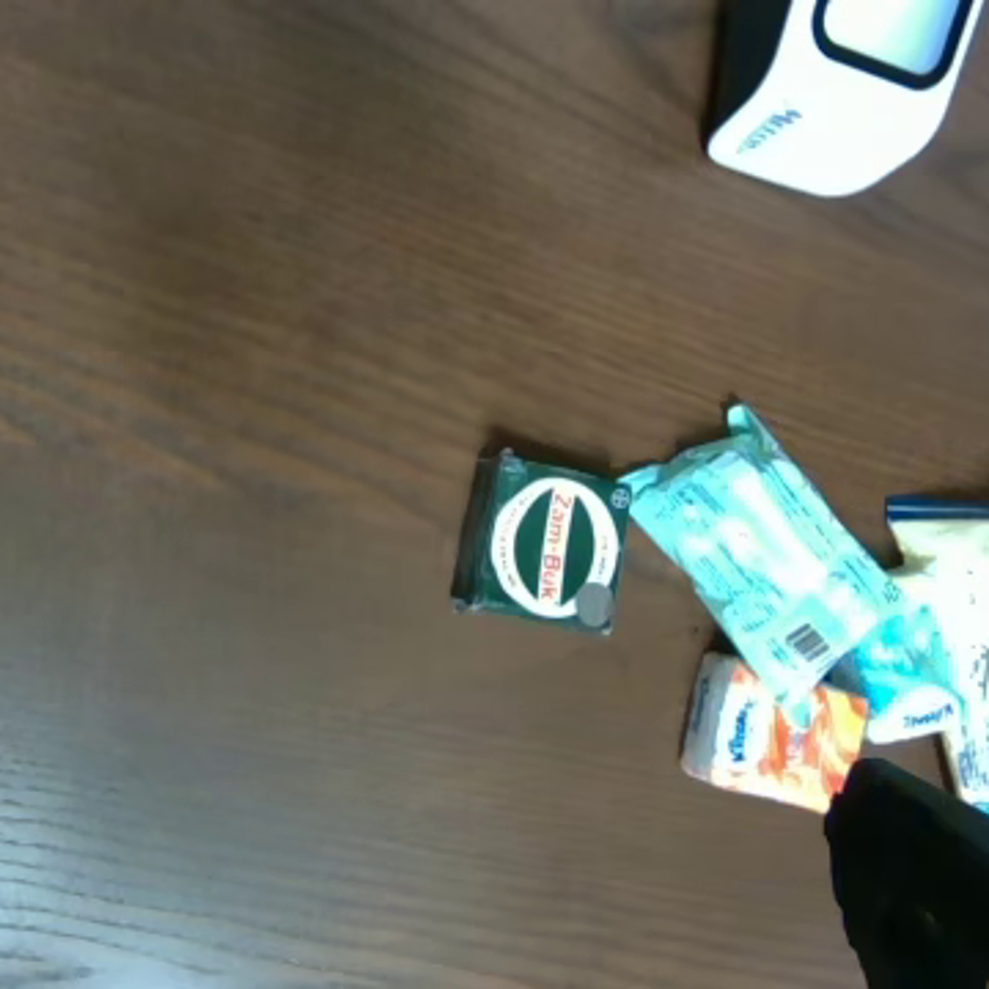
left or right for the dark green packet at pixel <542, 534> From what I can see, right.
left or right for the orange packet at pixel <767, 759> From what I can see, right.
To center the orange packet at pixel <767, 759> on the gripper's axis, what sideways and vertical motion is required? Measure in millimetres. Move the gripper 160 millimetres right and 196 millimetres down.
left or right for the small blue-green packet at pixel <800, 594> From what I can see, right.
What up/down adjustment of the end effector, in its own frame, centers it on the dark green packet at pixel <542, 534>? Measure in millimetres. Move 99 millimetres down.
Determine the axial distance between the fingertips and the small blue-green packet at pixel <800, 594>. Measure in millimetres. Around 247 millimetres forward.
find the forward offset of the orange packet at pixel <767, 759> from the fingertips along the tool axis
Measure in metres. 0.221 metres ahead.
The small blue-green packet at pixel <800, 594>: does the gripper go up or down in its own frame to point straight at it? Shift down.
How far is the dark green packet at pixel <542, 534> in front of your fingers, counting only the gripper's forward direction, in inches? About 9.6 inches along the axis.
